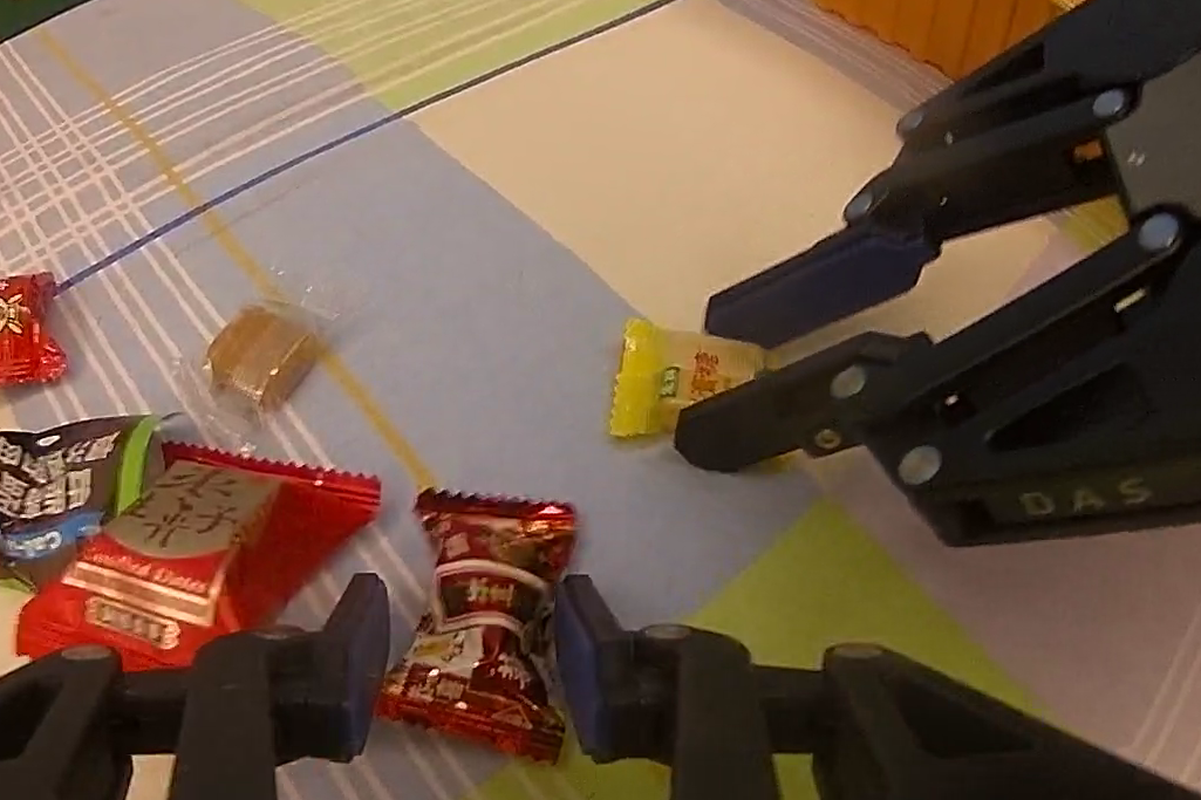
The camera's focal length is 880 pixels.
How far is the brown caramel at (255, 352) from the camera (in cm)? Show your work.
Physical span ≈ 2.4 cm
Endpoints: (225, 324), (295, 389)
Span in pixels = √((295 − 225)² + (389 − 324)²) = 96 px
Depth = focal length × physical span / span in pixels = 880 × 2.4 / 96 = 22.0 cm
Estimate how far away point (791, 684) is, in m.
0.091
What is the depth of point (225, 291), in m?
0.231
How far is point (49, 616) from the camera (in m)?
0.141
